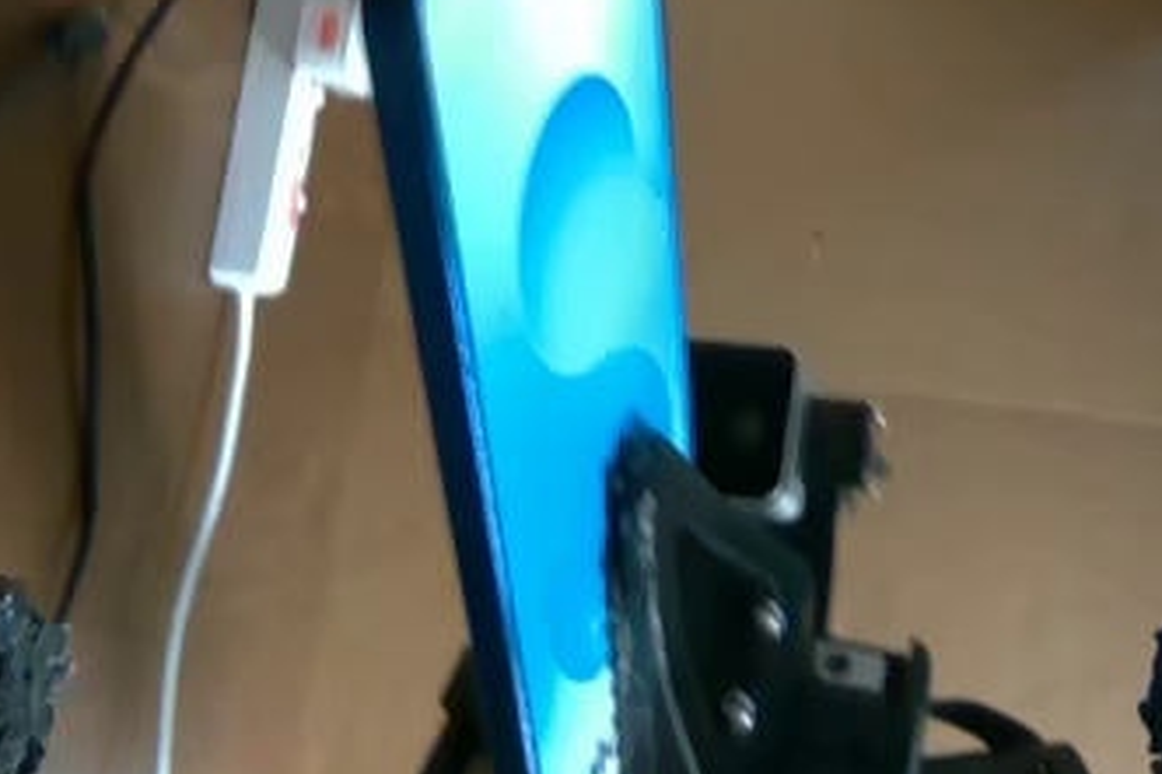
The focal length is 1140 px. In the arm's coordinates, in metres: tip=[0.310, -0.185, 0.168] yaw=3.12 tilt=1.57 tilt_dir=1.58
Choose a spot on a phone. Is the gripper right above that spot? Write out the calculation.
Phone: pixel (516, 22)
Where the gripper would land: left of the picture
Gap right in the picture ≈ 0.035 m
Gap up in the picture ≈ -0.070 m
Picture right, in the arm's axes = (cos(yaw), sin(yaw)) = (cos(3.12), sin(3.12)) = (-1.000, 0.022)
Picture up, in the arm's axes = (-sin(yaw), cos(yaw)) = (-0.022, -1.000)
Move = gap right * picture right + gap up * picture up = 0.035 * (-1.000, 0.022) + (-0.070) * (-0.022, -1.000) = (-0.033, 0.071) m
New position = tip + move = (0.310, -0.185) + (-0.033, 0.071) = (0.277, -0.114) m
Distance to move = sqrt((-0.033)^2 + 0.071^2) = 0.078 m
Lined up (within 0.02 m)? 0.078 >= 0.02, so no
